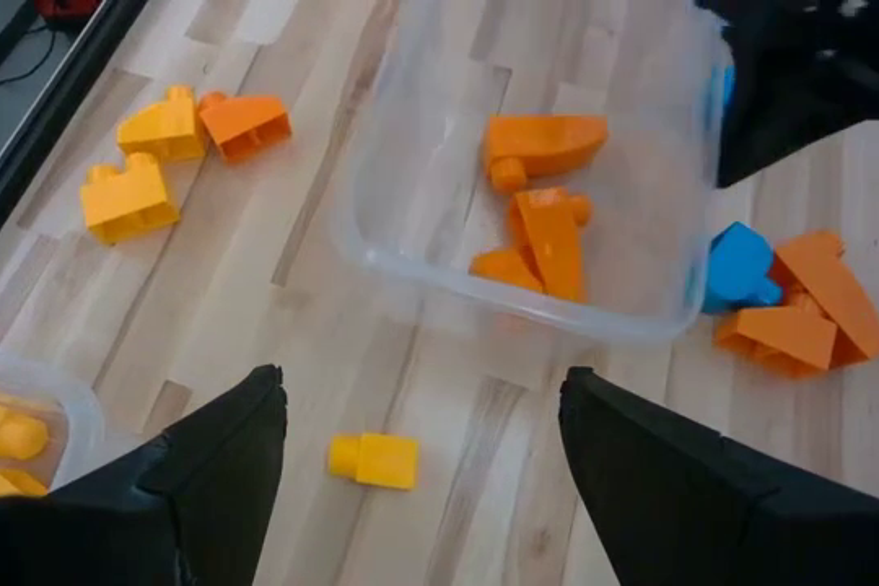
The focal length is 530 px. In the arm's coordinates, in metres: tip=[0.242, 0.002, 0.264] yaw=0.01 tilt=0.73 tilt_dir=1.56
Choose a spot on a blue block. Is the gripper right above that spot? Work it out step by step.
Blue block: pixel (739, 287)
Where the gripper would land: (389, 469)
Gap right in the picture: about 0.252 m
Gap up in the picture: about 0.123 m
Picture right, in the arm's axes = (cos(yaw), sin(yaw)) = (cos(0.01), sin(0.01)) = (1.000, 0.010)
Picture up, in the arm's axes = (-sin(yaw), cos(yaw)) = (-0.010, 1.000)
Move = gap right * picture right + gap up * picture up = 0.252 * (1.000, 0.010) + 0.123 * (-0.010, 1.000) = (0.251, 0.126) m
Goal = tip + move = (0.242, 0.002) + (0.251, 0.126) = (0.493, 0.128) m
Length of the move = sqrt(0.251^2 + 0.126^2) = 0.281 m
Lined up (within 0.02 m)? 0.281 >= 0.02, so no
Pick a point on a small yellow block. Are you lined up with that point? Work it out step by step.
Small yellow block: pixel (370, 456)
Where the gripper would land: (389, 469)
Gap right in the picture: about -0.013 m
Gap up in the picture: about 0.008 m
Picture right, in the arm's axes = (cos(yaw), sin(yaw)) = (cos(0.01), sin(0.01)) = (1.000, 0.010)
Picture up, in the arm's axes = (-sin(yaw), cos(yaw)) = (-0.010, 1.000)
Move = gap right * picture right + gap up * picture up = -0.013 * (1.000, 0.010) + 0.008 * (-0.010, 1.000) = (-0.013, 0.008) m
Goal = tip + move = (0.242, 0.002) + (-0.013, 0.008) = (0.229, 0.010) m
Length of the move = sqrt((-0.013)^2 + 0.008^2) = 0.015 m
Lined up (within 0.02 m)? 0.015 < 0.02, so yes
